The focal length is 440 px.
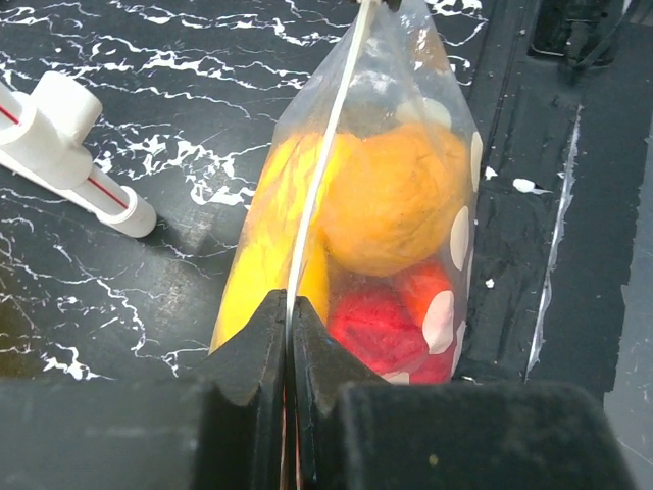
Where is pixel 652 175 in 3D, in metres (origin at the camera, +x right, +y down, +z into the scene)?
(0.262, -0.056, 0.371)

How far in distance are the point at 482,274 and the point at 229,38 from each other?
1.134 feet

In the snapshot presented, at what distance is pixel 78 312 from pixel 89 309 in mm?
11

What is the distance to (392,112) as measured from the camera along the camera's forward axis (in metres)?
0.191

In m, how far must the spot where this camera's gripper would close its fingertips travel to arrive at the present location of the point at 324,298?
0.023

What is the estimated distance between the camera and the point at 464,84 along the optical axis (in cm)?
41.5

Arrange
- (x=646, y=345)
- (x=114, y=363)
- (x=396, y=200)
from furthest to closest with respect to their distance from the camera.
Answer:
(x=114, y=363) > (x=646, y=345) > (x=396, y=200)

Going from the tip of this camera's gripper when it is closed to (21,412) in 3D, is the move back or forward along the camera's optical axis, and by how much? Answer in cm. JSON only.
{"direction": "back", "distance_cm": 11.8}

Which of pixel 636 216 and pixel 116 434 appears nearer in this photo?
pixel 116 434

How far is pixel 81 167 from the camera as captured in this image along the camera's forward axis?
278 mm

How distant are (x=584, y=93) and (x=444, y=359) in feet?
1.055

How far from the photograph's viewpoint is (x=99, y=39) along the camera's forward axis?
0.478 metres

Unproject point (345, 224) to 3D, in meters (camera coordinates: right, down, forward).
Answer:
(0.007, -0.008, 0.174)

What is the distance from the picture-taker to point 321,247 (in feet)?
0.550

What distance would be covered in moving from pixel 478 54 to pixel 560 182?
0.476 feet

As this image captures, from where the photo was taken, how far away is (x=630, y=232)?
357mm

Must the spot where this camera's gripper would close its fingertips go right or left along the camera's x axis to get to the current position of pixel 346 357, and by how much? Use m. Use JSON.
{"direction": "right", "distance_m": 0.017}

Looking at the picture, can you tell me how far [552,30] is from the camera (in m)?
0.421

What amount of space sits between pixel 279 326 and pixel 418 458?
0.083 m

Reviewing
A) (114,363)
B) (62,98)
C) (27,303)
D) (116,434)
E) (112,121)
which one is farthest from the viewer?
(112,121)

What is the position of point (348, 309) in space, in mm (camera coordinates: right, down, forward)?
(8, 26, 176)

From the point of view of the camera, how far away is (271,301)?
5.16 inches

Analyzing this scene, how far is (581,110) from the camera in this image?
15.54 inches

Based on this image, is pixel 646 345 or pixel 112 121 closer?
pixel 646 345

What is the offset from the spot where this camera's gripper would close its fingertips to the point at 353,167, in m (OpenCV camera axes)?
(0.024, -0.050, 0.028)

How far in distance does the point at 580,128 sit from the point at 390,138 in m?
0.282

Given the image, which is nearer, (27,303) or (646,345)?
(646,345)
